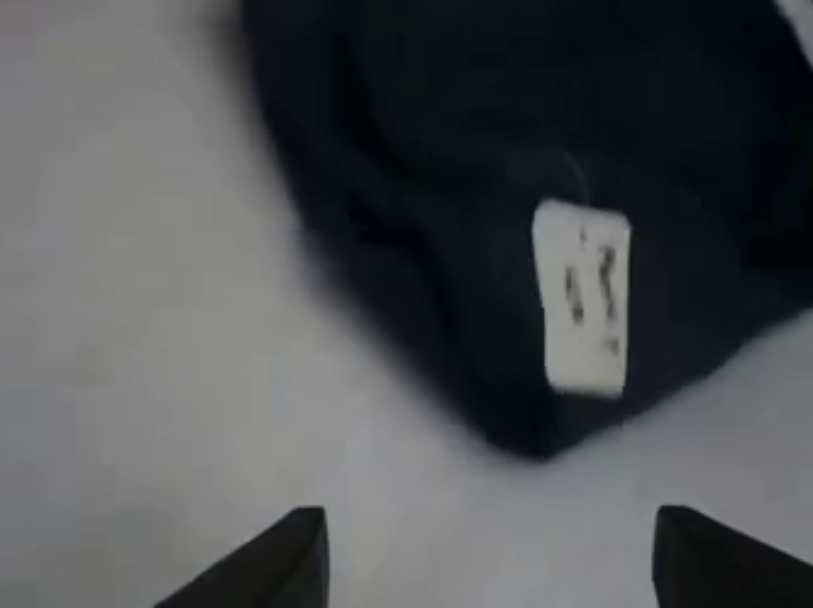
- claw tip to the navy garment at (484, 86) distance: 0.174 m
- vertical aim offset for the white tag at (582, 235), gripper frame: 0.021 m up
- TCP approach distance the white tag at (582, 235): 0.145 m
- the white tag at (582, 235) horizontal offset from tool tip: 0.034 m right
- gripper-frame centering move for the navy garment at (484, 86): 0.005 m right and 0.064 m up
